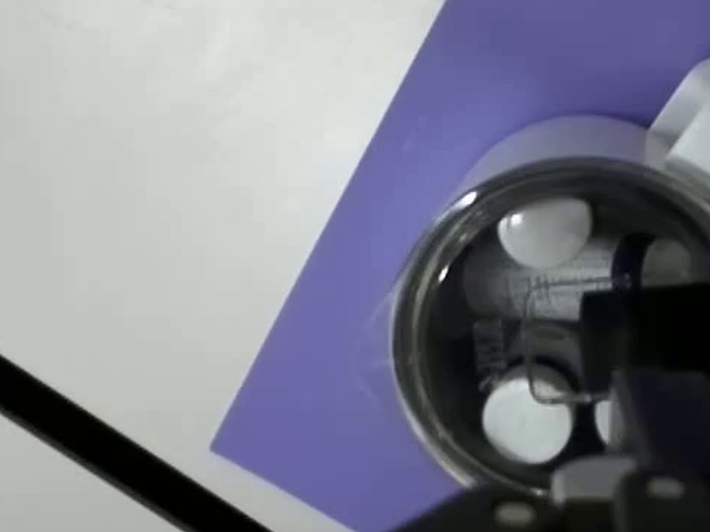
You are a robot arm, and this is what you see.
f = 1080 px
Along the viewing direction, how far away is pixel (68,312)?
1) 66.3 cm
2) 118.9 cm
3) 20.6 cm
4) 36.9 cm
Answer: 4
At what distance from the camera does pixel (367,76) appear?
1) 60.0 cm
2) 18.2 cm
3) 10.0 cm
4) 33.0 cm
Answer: 4
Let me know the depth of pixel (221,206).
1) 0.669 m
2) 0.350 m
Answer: 2
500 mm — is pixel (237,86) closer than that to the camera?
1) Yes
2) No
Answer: 1
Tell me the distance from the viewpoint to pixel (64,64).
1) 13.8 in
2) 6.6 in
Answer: 1
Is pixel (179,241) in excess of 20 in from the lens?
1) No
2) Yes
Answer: 1
